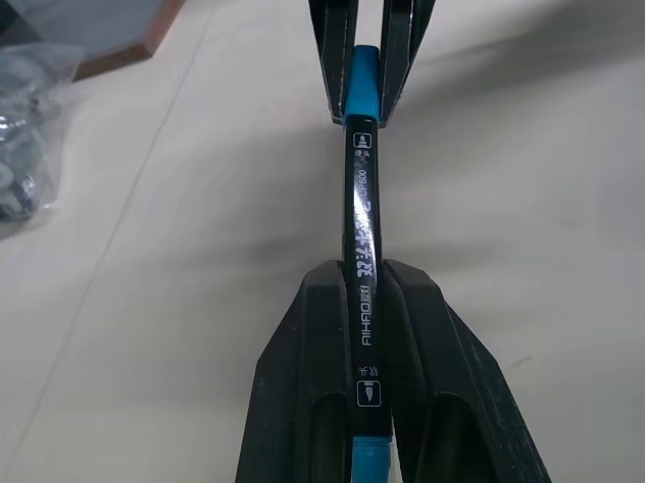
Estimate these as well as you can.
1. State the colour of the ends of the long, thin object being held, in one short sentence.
The ends are blue.
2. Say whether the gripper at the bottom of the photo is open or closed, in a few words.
Closed on an object
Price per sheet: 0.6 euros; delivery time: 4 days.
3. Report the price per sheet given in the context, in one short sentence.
The price per sheet is 0.6 euros.
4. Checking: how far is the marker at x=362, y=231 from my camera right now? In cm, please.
9.7
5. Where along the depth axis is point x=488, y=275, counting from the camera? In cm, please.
17.1
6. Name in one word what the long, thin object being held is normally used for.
Writing
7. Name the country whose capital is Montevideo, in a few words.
Uruguay
